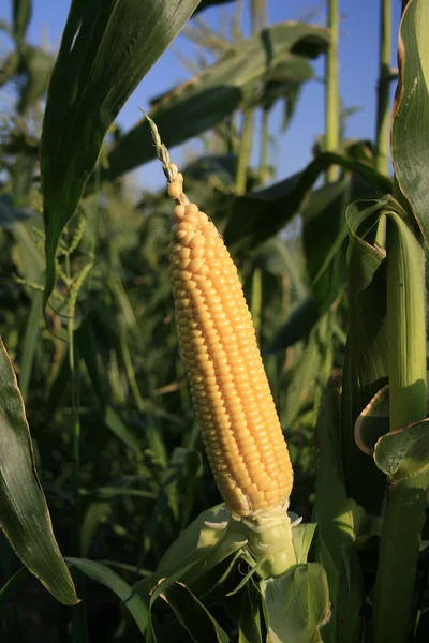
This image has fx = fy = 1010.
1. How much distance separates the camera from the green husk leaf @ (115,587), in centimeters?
roughly 61.1 cm
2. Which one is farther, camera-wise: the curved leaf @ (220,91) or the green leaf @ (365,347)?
the curved leaf
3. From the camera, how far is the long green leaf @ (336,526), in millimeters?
roughly 642 mm
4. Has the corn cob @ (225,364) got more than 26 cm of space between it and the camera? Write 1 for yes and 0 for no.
1
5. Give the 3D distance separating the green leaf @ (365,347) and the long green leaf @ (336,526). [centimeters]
roughly 11.6 cm
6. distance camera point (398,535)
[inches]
roughly 24.0 in
